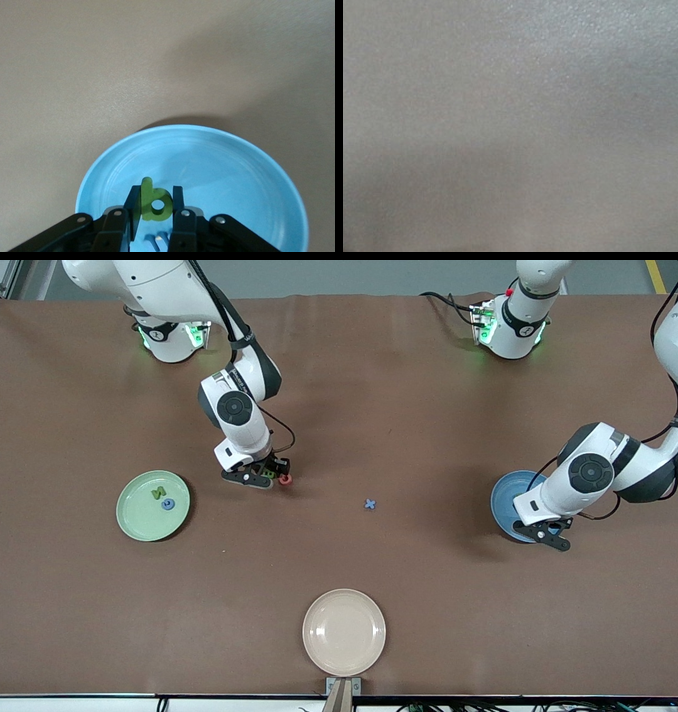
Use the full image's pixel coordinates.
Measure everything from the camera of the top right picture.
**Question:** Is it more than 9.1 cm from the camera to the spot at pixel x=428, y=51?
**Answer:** yep

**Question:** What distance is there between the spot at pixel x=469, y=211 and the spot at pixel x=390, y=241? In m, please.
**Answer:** 0.031 m

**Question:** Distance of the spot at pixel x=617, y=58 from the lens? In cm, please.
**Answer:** 15.3 cm

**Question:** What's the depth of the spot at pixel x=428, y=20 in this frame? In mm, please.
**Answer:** 147 mm

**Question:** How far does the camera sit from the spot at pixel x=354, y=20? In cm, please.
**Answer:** 14.5 cm

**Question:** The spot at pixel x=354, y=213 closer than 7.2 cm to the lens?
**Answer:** nope

